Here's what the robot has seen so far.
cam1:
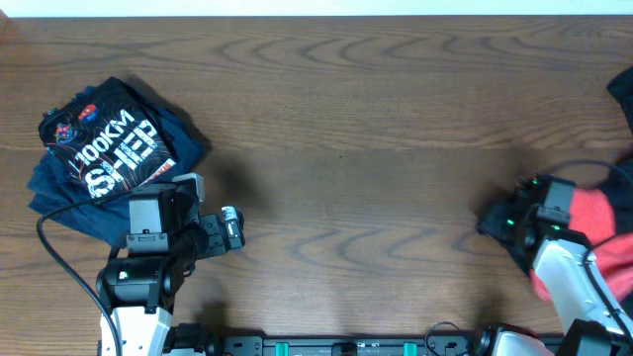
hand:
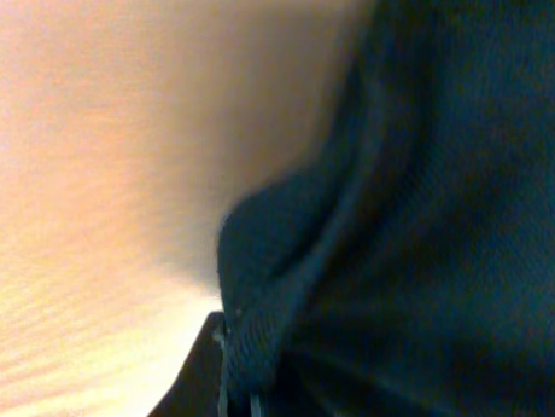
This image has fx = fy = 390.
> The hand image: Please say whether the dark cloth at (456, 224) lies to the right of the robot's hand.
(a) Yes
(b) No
(a) Yes
